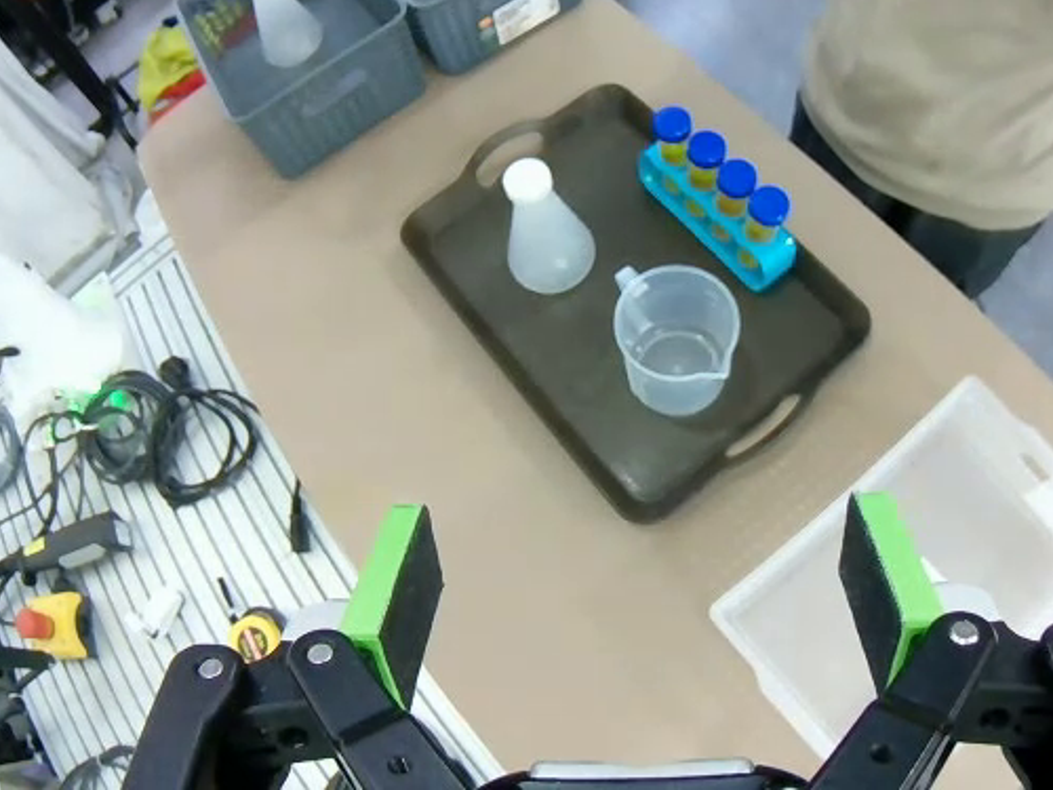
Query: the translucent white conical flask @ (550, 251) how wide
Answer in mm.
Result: 62 millimeters
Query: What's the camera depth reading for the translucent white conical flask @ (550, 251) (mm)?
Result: 674 millimeters
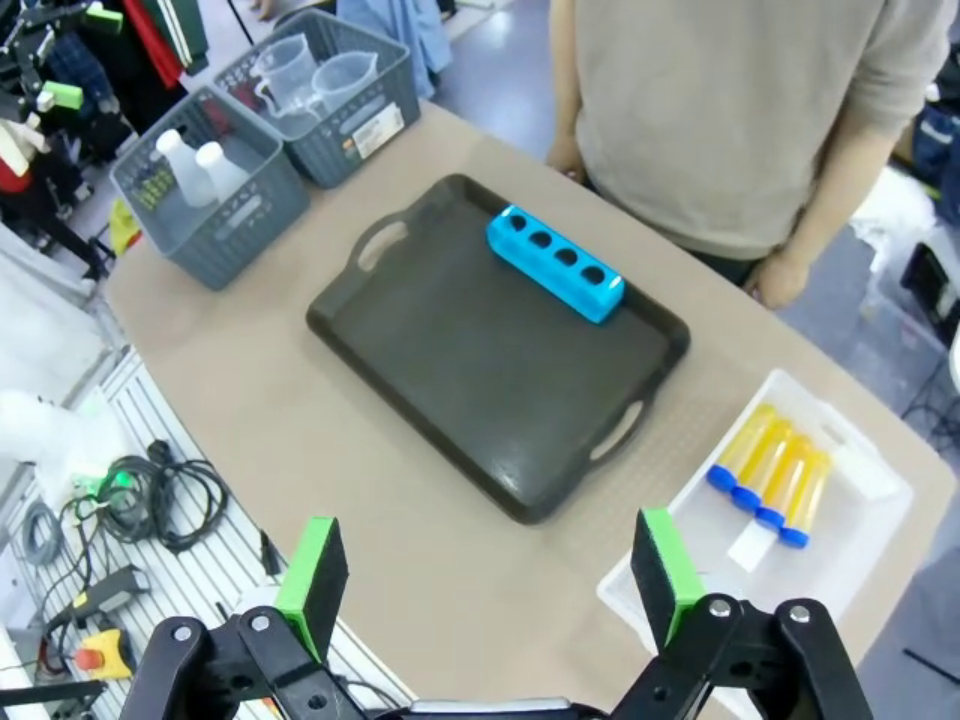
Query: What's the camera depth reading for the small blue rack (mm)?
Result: 601 millimeters
